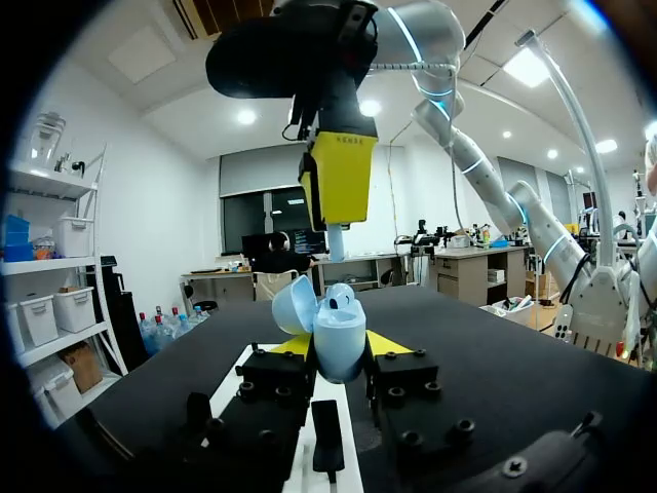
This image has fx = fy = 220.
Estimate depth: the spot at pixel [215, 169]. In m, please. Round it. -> That's 2.81 m.
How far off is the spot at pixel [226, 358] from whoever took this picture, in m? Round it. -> Its depth is about 0.29 m.
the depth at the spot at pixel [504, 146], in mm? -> That's 2591 mm.
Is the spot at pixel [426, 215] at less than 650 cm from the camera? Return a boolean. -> True
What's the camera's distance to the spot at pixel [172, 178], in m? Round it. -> The spot at pixel [172, 178] sits about 1.99 m away.
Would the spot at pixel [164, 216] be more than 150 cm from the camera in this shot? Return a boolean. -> True
